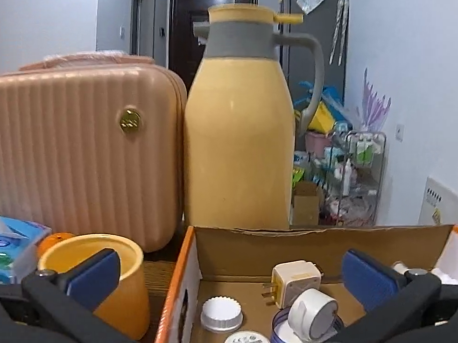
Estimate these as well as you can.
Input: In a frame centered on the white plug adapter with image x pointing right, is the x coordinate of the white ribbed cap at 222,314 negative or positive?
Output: Negative
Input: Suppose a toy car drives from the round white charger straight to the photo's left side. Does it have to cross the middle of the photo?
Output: Yes
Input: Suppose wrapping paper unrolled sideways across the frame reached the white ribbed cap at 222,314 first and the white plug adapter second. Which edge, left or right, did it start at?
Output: Left
